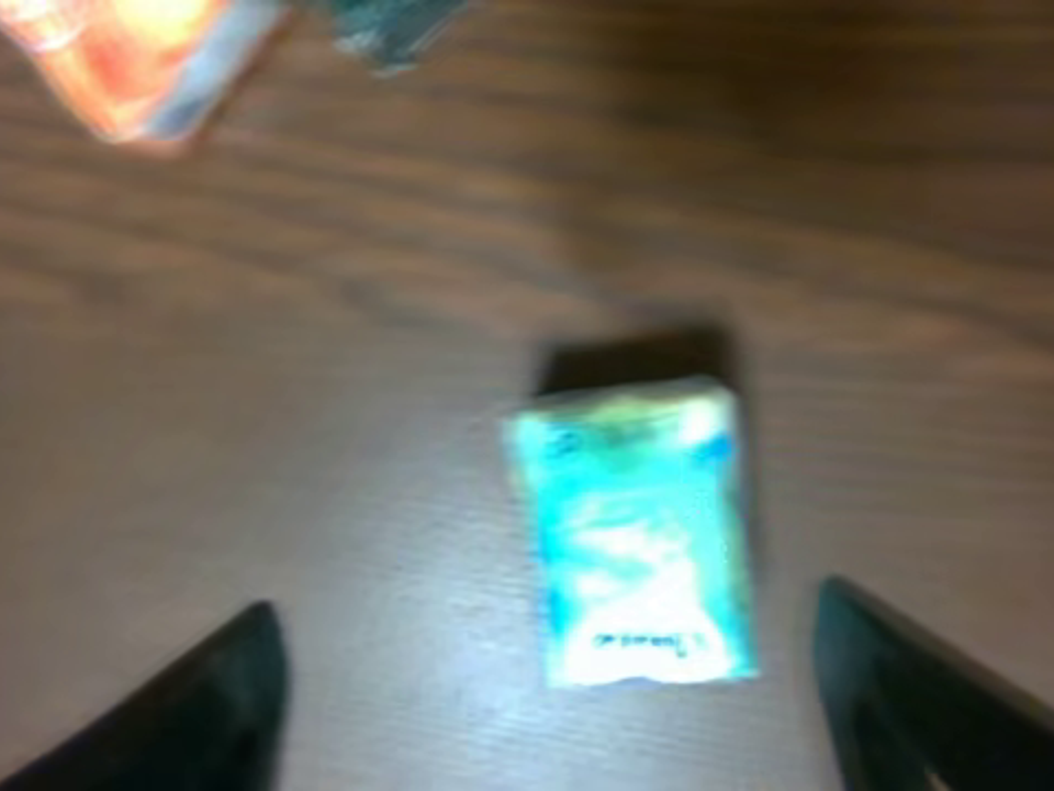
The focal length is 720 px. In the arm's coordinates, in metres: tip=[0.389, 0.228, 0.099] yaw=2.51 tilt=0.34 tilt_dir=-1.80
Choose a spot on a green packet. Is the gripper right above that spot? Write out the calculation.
Green packet: at (622, 451)
Spot straight below the gripper: (577, 500)
Gap right in the picture ~ 0.011 m
Gap up in the picture ~ 0.013 m
Picture right, in the arm's axes = (cos(yaw), sin(yaw)) = (cos(2.51), sin(2.51)) = (-0.807, 0.590)
Picture up, in the arm's axes = (-sin(yaw), cos(yaw)) = (-0.590, -0.807)
Move = gap right * picture right + gap up * picture up = 0.011 * (-0.807, 0.590) + 0.013 * (-0.590, -0.807) = (-0.017, -0.004) m
Target = tip + move = (0.389, 0.228) + (-0.017, -0.004) = (0.372, 0.224) m
Distance to move = sqrt((-0.017)**2 + (-0.004)**2) = 0.017 m
Lined up (within 0.02 m)? 0.017 < 0.02, so yes
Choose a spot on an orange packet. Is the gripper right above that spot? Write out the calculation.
Orange packet: at (139, 62)
Spot straight below the gripper: (577, 500)
Gap right in the picture ~ -0.104 m
Gap up in the picture ~ 0.103 m
Picture right, in the arm's axes = (cos(yaw), sin(yaw)) = (cos(2.51), sin(2.51)) = (-0.807, 0.590)
Picture up, in the arm's axes = (-sin(yaw), cos(yaw)) = (-0.590, -0.807)
Move = gap right * picture right + gap up * picture up = -0.104 * (-0.807, 0.590) + 0.103 * (-0.590, -0.807) = (0.023, -0.144) m
Target = tip + move = (0.389, 0.228) + (0.023, -0.144) = (0.412, 0.084) m
Distance to move = sqrt(0.023**2 + (-0.144)**2) = 0.146 m
Lined up (within 0.02 m)? 0.146 >= 0.02, so no
